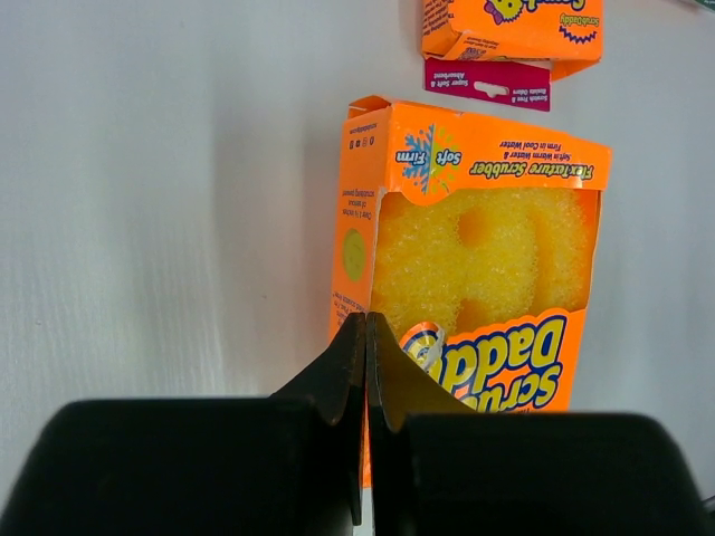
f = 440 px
camera-to-yellow sponge at <491, 262> distance:
16 centimetres
the spot at pixel <503, 19> depth estimate:
23 centimetres
lens-to-spot at pixel <181, 143> distance:
21 centimetres
the spot at pixel <150, 232>/the spot at pixel <448, 134> farther from lens:
the spot at pixel <150, 232>
the spot at pixel <181, 143> / the spot at pixel <150, 232> distance:
4 centimetres
camera range to the spot at pixel <569, 92>:
31 centimetres
the spot at pixel <289, 310> distance from viewpoint:
23 centimetres
the spot at pixel <421, 518> range from camera:
3 centimetres
